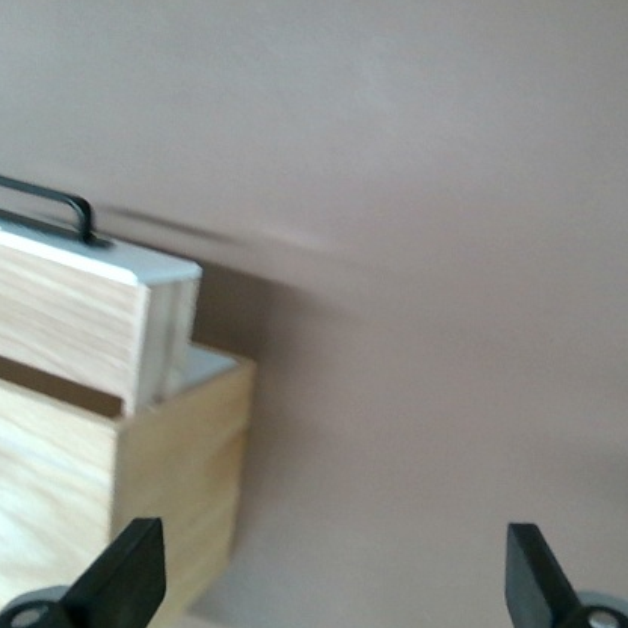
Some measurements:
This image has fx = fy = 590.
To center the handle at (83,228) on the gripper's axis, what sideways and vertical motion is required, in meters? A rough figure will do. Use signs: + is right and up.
(-0.22, 0.10)

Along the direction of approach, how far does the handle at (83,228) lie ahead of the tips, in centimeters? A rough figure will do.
32

